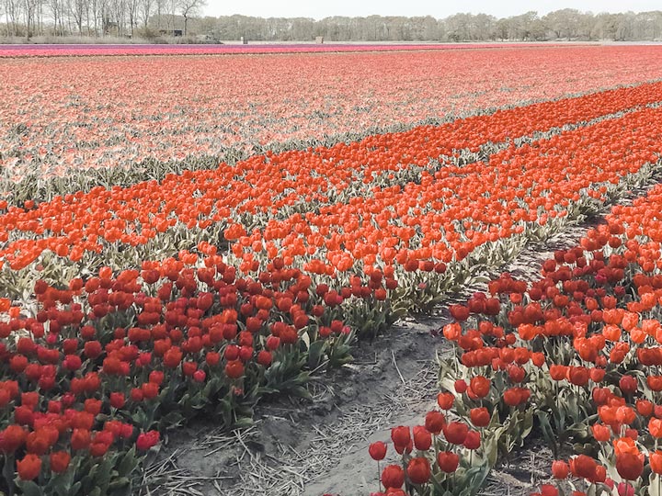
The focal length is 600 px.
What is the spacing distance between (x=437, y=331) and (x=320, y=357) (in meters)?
1.16

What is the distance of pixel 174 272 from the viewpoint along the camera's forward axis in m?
4.34

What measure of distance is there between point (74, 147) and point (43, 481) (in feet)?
34.9

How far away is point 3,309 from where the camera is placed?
11.6 feet

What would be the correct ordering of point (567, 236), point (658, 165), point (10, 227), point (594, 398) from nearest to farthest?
1. point (594, 398)
2. point (10, 227)
3. point (567, 236)
4. point (658, 165)

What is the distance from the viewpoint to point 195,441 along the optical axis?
10.7 feet

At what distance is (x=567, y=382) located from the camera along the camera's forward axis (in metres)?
3.32

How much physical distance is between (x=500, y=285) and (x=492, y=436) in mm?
1396

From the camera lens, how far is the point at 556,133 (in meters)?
13.4

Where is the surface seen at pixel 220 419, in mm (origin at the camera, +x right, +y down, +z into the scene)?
(-629, 973, 3395)

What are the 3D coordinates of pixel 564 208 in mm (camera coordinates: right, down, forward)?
(2866, -490, 7328)

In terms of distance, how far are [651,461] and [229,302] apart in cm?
251

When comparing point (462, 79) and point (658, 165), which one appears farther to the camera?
point (462, 79)

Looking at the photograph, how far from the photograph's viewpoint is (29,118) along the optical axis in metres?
15.0

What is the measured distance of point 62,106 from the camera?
1755 cm

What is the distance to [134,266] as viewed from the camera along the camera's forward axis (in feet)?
17.8

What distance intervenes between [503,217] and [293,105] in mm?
14012

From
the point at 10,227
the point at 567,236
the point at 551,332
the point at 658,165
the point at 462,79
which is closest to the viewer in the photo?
the point at 551,332

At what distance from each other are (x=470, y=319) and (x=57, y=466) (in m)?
3.09

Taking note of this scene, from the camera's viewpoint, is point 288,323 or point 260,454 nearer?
point 260,454

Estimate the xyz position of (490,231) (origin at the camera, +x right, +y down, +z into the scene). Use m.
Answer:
(1.53, -0.16, 5.73)

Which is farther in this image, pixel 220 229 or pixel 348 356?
pixel 220 229

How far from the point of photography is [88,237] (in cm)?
501
